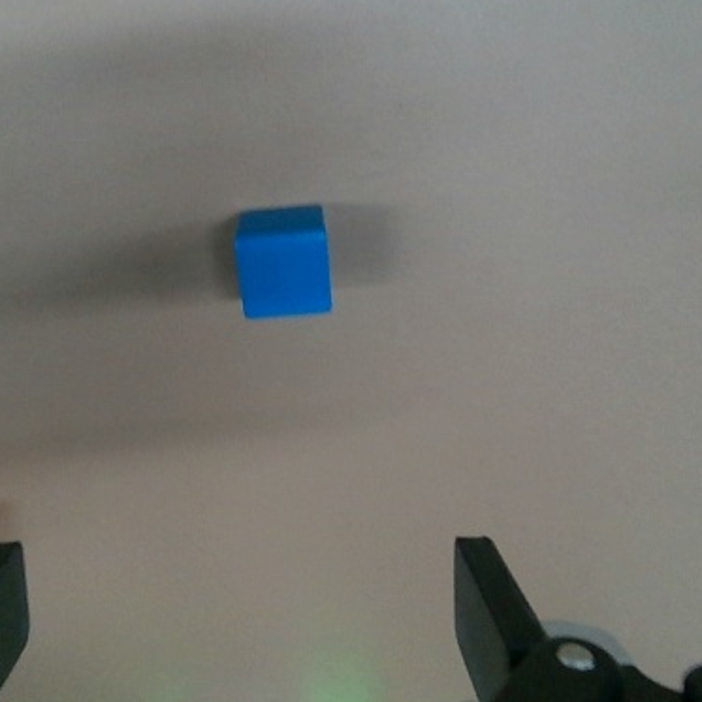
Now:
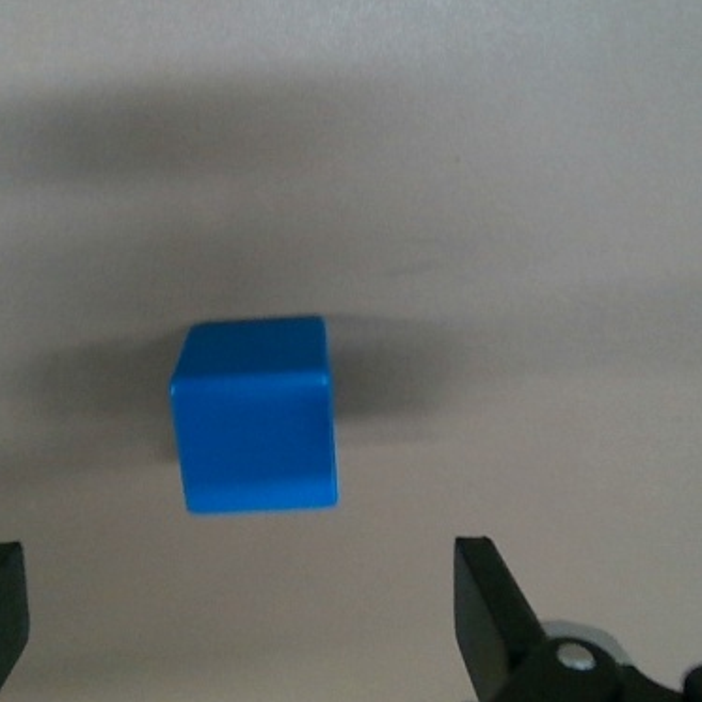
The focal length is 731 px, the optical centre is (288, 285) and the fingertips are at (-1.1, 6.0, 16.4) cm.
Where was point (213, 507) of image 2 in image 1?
[260, 314]
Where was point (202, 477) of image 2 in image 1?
[254, 295]
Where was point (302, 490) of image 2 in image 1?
[311, 304]
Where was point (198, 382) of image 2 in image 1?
[249, 239]
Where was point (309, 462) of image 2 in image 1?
[316, 286]
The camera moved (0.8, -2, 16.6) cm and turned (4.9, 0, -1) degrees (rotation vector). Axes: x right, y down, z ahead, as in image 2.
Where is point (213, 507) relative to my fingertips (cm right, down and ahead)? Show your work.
Match in image 1: (260, 314)
Lens distortion: small
Corrected for the turn = (260, 314) rotated by (-4.9, 0, 1) degrees = (259, 376)
Disparity in y = 376 - 507 = -131 px
Pixels from centre = 376 - 285 = 91 px
Depth = (focal length · move down - pixels from centre · move ahead) / disparity = (731 · (-2) - 91 · 16.6) / (-131) = (-1462 - 1510.6) / (-131) = -2972.6 / (-131) = 22.7 cm
Right of the camera = (x - centre x) · depth / focal length = (213 - 288) · 22.7 / 731 = -2.3 cm
Down from the camera = (y - centre y) · depth / focal length = (507 - 285) · 22.7 / 731 = 6.9 cm
From the fingertips = (right, down, depth) - fingertips = (-2.3, 6.9, 22.7) - (-1.1, 6.0, 16.4) = (-1.2, 0.9, 6.3) cm
Between the fingers? no
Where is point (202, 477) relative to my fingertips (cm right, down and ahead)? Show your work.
Match in image 1: (254, 295)
Lens distortion: small
Corrected for the turn = (254, 295) rotated by (-4.9, 0, 1) degrees = (253, 357)
Disparity in y = 357 - 477 = -120 px
Pixels from centre = 357 - 285 = 72 px
Depth = (focal length · move down - pixels from centre · move ahead) / disparity = (731 · (-2) - 72 · 16.6) / (-120) = (-1462 - 1195.2) / (-120) = -2657.2 / (-120) = 22.1 cm
Right of the camera = (x - centre x) · depth / focal length = (202 - 288) · 22.1 / 731 = -2.6 cm
Down from the camera = (y - centre y) · depth / focal length = (477 - 285) · 22.1 / 731 = 5.8 cm
From the fingertips = (right, down, depth) - fingertips = (-2.6, 5.8, 22.1) - (-1.1, 6.0, 16.4) = (-1.5, -0.2, 5.7) cm
Between the fingers? no
